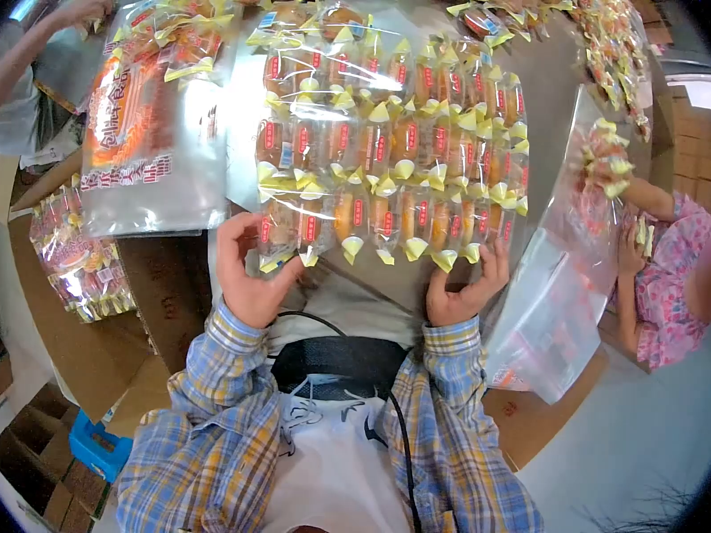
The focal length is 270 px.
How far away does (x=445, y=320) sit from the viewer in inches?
14.01

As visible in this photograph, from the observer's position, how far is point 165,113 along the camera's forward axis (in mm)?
244

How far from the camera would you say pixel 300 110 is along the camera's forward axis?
0.764 feet

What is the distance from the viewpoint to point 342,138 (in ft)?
0.81

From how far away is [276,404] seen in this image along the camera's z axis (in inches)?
11.45

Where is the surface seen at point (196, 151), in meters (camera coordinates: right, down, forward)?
(-0.195, -0.142, 0.274)

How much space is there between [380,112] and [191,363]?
0.38 meters

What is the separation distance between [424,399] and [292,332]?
231mm

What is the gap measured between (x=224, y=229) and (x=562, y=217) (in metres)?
0.56

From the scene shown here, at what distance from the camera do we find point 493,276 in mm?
302

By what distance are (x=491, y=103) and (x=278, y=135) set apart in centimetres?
26.3

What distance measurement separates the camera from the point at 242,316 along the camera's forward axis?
283 mm

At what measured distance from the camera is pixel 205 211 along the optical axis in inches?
11.66

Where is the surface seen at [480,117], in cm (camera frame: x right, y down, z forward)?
(15.2, -17.9, 27.0)

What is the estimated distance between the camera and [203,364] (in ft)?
0.96

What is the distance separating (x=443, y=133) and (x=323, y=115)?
12.8 centimetres

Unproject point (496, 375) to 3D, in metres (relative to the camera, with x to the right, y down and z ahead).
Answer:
(0.269, 0.207, 0.442)

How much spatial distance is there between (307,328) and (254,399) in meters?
0.15
